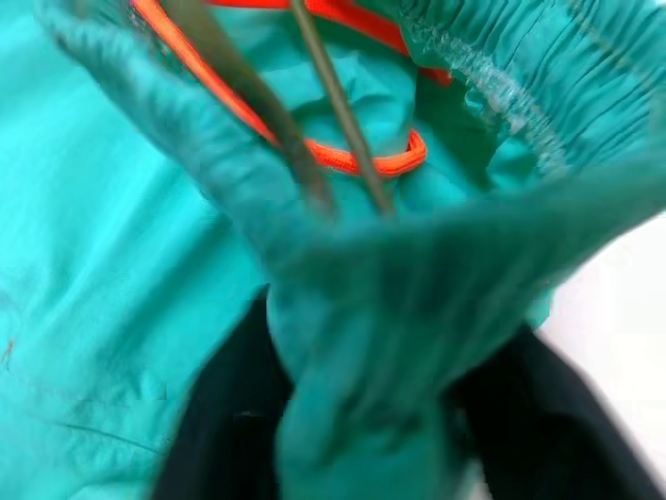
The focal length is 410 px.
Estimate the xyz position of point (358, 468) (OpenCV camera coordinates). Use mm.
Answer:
(4, 32, 60)

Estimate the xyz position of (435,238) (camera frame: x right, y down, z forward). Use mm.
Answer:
(20, -2, 78)

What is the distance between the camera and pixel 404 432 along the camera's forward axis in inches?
2.48

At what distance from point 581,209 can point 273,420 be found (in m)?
0.073

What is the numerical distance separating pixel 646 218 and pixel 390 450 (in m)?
0.078

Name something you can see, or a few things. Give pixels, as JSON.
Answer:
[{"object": "orange drawstring", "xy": [354, 159]}]

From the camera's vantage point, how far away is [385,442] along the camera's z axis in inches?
2.43

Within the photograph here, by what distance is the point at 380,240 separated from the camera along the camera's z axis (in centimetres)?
7.5

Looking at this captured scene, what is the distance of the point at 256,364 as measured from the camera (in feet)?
0.213

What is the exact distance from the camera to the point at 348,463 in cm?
5.9

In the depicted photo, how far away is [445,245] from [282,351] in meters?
0.036

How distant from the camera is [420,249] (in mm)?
77

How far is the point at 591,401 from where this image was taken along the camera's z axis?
0.216ft

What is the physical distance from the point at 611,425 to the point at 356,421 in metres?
0.041

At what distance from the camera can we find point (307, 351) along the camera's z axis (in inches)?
2.59
